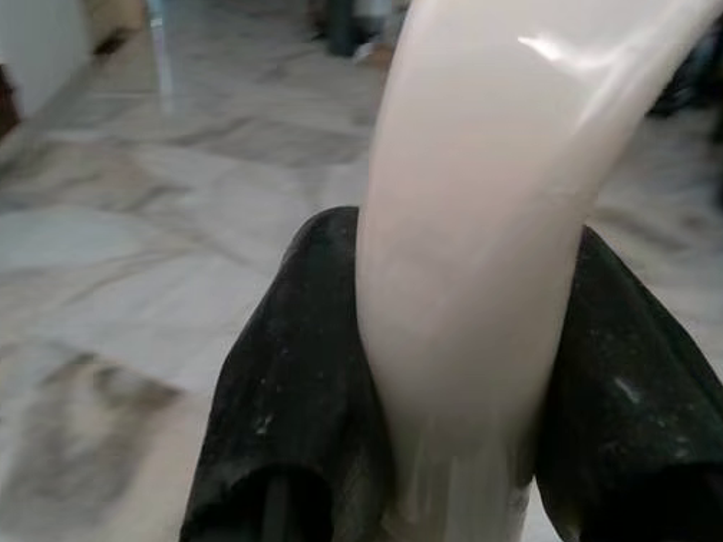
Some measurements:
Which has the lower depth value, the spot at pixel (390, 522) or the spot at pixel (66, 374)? The spot at pixel (390, 522) sits closer.
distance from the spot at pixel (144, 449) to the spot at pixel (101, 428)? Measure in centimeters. Around 8.8 centimetres.
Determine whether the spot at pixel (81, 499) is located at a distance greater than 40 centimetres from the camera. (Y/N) Y
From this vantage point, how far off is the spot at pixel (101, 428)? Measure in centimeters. Estimated at 96.1 centimetres.
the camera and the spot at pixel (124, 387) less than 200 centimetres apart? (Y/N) Y
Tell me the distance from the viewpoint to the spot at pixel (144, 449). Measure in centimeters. 93.5 centimetres from the camera.
